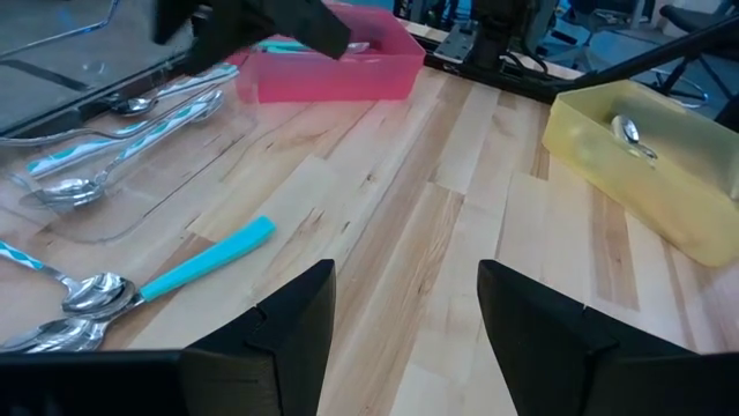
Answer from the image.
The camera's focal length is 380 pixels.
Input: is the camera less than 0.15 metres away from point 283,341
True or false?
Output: True
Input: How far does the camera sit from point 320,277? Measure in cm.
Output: Estimated at 9.1 centimetres.
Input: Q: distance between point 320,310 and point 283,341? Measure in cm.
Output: About 2.3 centimetres, straight-line.
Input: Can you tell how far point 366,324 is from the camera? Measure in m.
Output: That's 0.283 metres.
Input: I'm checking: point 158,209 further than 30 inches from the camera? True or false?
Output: False
